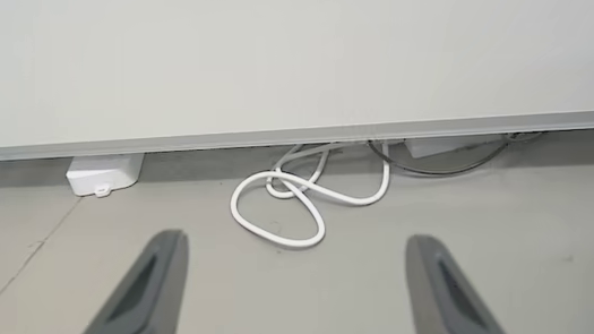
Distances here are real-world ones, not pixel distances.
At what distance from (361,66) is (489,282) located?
0.252 m

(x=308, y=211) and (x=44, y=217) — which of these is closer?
(x=308, y=211)

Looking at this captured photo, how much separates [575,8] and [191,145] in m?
0.440

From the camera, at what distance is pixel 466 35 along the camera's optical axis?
54.7 centimetres

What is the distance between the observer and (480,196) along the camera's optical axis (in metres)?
0.613

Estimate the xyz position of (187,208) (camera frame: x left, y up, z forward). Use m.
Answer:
(0.139, -0.054, 0.695)

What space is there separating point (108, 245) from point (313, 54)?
334 millimetres

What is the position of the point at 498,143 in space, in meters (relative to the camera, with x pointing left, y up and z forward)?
(-0.244, 0.028, 0.677)

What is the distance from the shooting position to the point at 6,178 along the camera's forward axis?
850 millimetres

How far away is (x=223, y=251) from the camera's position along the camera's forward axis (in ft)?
2.024

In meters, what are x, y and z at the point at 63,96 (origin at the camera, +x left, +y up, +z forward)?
(0.287, 0.084, 0.691)

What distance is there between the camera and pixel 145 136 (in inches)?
27.60

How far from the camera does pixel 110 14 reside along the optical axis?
611 millimetres

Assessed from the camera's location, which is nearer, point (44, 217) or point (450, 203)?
point (450, 203)

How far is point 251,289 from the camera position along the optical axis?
561mm

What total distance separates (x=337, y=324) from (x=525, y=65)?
12.27 inches

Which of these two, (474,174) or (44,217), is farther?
(44,217)

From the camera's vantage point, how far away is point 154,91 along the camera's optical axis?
0.659 meters

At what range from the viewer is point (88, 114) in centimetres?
70.0

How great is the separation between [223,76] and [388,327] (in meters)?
0.325

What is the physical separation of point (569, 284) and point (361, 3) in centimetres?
32.6
